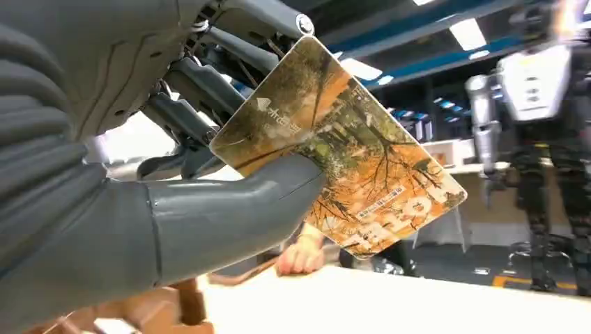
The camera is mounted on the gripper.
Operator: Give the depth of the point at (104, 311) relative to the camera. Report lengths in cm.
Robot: roughly 26.0 cm
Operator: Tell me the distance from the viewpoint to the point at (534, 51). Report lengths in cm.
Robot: roughly 137.6 cm
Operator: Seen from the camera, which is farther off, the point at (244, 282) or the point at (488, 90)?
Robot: the point at (488, 90)
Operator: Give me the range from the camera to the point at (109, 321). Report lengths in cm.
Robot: roughly 25.8 cm
